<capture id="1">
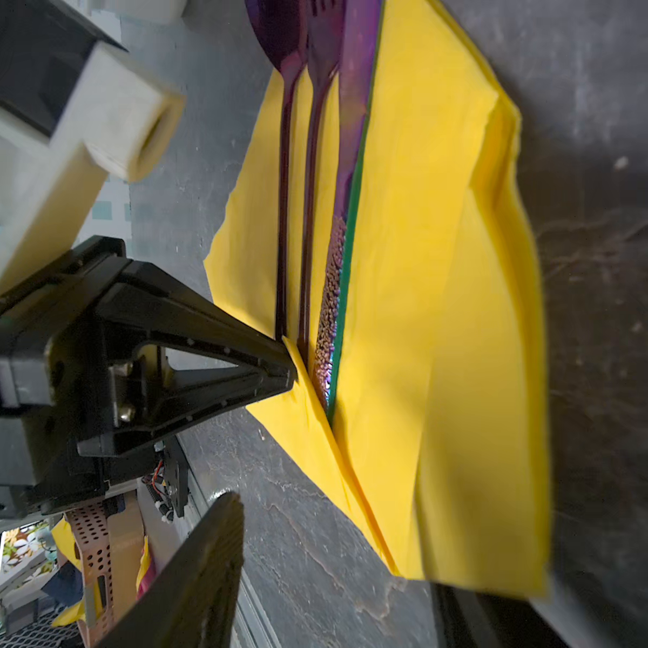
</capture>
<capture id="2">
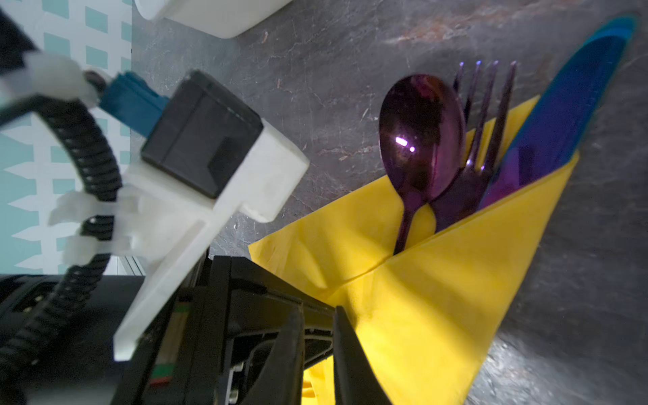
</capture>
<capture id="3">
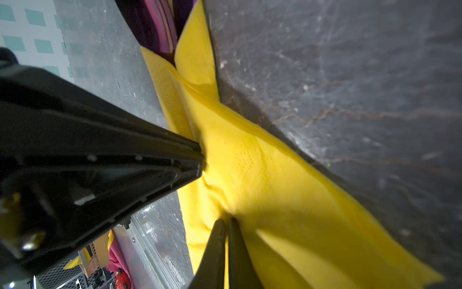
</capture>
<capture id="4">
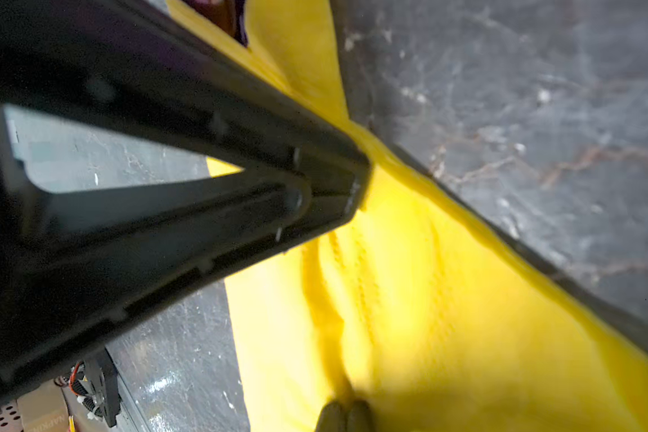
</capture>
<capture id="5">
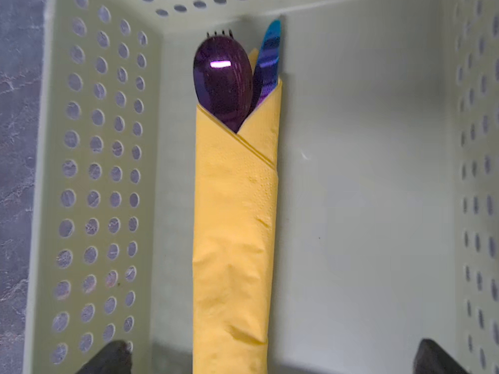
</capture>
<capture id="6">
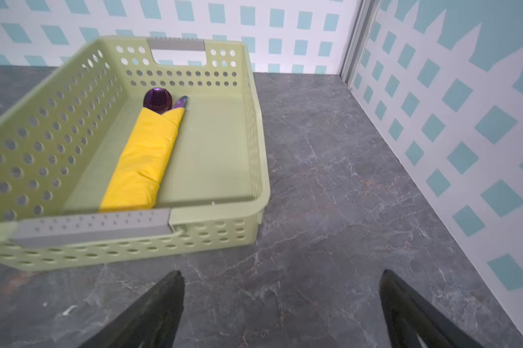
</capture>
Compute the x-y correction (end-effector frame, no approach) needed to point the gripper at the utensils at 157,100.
Left: 181 mm, up: 42 mm.
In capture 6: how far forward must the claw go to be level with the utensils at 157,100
About 251 mm.
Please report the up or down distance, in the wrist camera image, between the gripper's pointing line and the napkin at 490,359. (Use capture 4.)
Up: 36 mm.
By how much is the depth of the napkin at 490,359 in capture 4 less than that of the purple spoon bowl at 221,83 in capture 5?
139 mm.
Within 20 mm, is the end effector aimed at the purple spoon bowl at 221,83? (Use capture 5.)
Nope.
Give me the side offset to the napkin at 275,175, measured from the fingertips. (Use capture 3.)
Right: 21 mm.
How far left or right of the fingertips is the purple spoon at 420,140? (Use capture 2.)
Right: 45 mm.
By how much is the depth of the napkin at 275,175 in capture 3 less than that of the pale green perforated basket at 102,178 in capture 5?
134 mm.
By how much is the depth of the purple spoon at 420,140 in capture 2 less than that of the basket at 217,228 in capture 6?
65 mm.
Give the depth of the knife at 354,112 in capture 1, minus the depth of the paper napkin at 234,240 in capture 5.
-74 mm.
